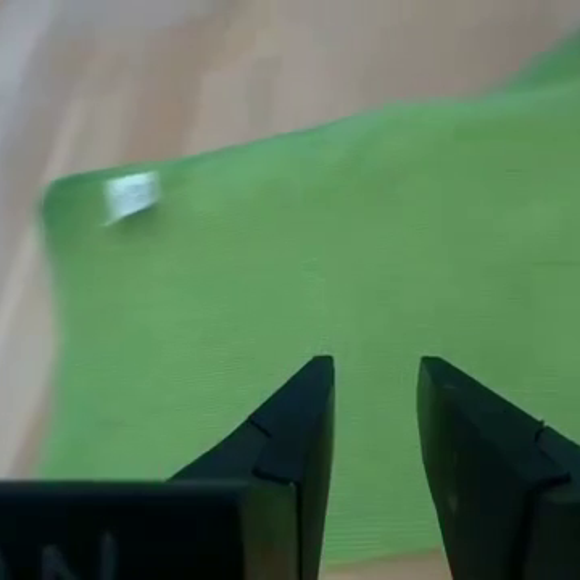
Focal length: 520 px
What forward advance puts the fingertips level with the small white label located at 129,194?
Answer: 182 millimetres ahead.
